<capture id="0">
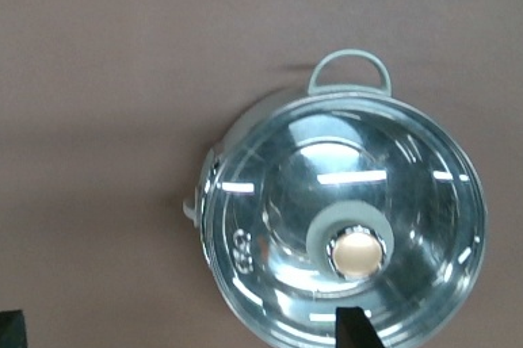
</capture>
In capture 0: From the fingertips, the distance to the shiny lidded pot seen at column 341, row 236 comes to 0.262 m.
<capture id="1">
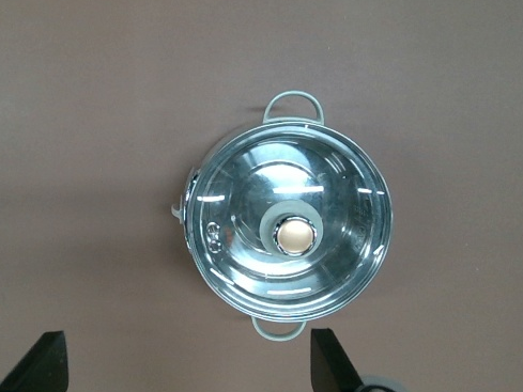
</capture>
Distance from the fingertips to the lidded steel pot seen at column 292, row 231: 0.286 m.
